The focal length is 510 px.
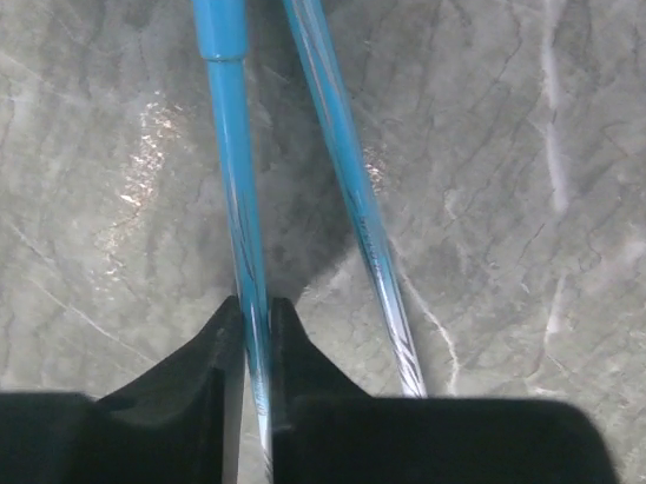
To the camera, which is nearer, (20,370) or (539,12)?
(539,12)

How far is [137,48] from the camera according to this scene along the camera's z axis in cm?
11.0

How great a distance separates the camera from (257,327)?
115 mm

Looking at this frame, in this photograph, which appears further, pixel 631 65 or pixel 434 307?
pixel 434 307

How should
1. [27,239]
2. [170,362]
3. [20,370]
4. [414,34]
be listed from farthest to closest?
[20,370], [27,239], [414,34], [170,362]

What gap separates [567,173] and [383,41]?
2.28 inches

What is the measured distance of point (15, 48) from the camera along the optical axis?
108 millimetres

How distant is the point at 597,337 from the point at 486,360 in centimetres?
3.3

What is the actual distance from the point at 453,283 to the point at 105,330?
0.106 m

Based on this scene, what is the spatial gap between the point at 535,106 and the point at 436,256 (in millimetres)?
45

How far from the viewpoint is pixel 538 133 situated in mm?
126

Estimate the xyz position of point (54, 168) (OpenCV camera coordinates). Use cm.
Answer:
(-6.8, -1.9, 12.4)

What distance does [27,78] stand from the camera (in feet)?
0.368

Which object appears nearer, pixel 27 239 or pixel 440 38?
pixel 440 38

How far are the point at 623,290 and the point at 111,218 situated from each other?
0.476ft

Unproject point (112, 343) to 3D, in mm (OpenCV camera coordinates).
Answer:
(-67, 32, 157)

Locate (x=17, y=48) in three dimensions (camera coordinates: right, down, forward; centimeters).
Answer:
(-6.9, -4.3, 10.8)

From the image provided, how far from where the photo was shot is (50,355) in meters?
0.158

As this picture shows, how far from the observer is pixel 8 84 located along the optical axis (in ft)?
0.369

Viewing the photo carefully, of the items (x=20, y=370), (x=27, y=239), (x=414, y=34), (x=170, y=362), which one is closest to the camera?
(x=170, y=362)

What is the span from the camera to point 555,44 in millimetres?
115

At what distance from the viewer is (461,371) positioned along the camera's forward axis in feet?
0.553
